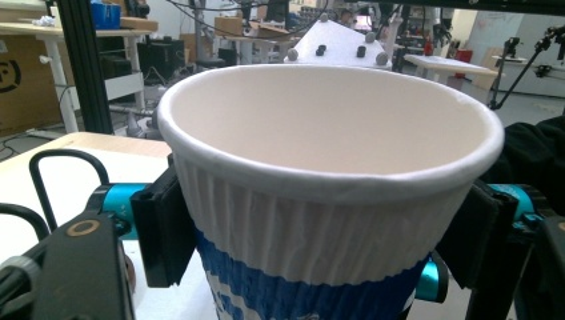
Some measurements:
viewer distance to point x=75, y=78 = 119.1 cm
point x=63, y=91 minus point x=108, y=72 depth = -71.3 cm
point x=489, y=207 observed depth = 6.9 cm
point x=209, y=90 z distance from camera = 9.4 cm
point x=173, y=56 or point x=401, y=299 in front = point x=401, y=299
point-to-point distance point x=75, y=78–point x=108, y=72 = 163.8 cm
